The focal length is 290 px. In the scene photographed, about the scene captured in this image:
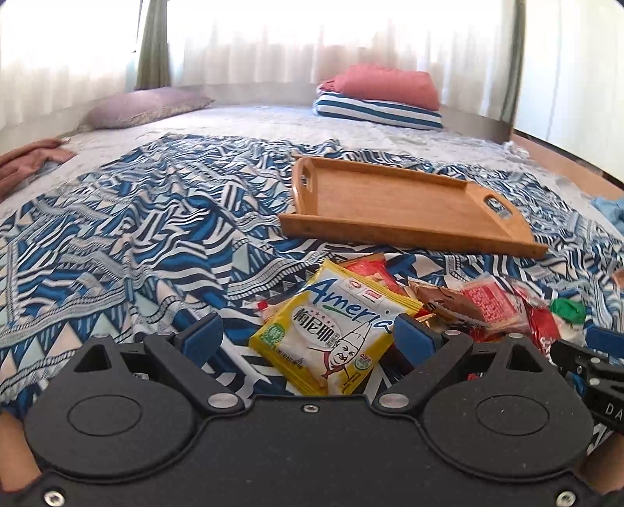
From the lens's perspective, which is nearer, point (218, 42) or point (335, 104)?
point (335, 104)

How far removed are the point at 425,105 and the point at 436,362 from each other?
150.6cm

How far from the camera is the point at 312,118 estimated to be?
116.0 centimetres

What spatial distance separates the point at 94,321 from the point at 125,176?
366 mm

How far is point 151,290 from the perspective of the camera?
202 mm

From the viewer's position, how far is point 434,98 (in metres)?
1.244

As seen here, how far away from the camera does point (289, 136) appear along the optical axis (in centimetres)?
79.7

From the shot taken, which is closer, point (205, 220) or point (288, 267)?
point (288, 267)

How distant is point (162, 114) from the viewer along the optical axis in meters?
1.143

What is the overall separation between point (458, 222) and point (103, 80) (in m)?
1.634

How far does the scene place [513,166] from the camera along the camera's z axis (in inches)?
34.77

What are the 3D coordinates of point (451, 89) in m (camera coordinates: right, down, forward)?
(0.871, -0.971, 1.460)

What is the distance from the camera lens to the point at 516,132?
1357 millimetres

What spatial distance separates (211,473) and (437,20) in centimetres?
201.3

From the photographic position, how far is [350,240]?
1.042 feet

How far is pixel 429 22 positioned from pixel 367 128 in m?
1.013

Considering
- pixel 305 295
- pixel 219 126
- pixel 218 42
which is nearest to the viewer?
pixel 305 295

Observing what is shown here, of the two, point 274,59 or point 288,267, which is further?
point 274,59

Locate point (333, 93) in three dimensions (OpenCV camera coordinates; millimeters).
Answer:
(112, -742, 1277)

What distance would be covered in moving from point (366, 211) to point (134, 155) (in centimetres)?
53.2

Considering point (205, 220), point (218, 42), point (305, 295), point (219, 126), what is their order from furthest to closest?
point (218, 42)
point (219, 126)
point (205, 220)
point (305, 295)

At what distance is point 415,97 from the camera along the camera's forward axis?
1.250 m

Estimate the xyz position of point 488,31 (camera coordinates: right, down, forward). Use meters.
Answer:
(1.136, -1.374, 1.204)
